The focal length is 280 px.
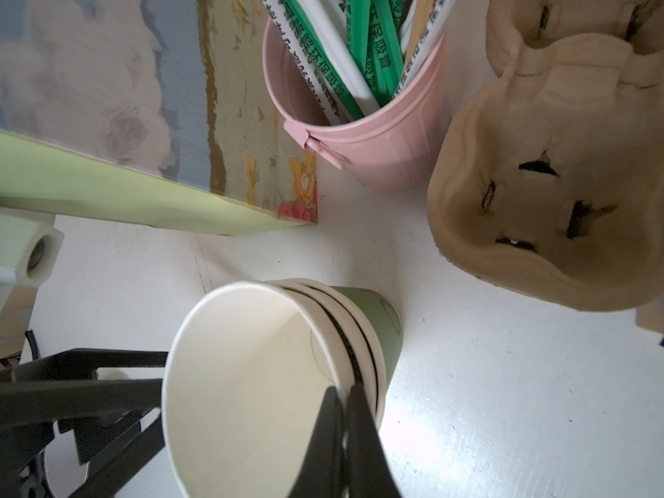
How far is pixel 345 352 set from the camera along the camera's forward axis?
96 mm

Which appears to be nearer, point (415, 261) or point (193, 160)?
point (193, 160)

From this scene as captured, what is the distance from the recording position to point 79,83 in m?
0.104

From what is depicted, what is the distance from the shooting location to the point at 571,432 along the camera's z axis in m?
0.175

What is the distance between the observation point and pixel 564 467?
0.176m

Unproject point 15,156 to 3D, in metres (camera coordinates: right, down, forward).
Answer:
(-0.110, -0.030, 0.102)

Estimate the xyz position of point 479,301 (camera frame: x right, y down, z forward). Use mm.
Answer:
(109, 36, 201)

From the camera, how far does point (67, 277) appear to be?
42.6 centimetres

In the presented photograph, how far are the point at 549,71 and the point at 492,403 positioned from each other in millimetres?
196

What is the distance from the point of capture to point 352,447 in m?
0.068

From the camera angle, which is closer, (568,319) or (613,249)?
(613,249)

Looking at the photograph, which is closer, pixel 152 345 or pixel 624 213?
pixel 624 213

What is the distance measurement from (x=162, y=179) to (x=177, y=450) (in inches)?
4.16

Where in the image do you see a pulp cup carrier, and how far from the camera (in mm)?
(562, 172), 155 mm

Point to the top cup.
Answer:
(247, 366)

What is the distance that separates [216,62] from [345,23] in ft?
0.250

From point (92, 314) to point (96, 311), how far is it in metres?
0.011

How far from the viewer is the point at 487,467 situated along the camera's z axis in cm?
19.4

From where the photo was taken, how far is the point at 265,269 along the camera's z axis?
28.1 cm
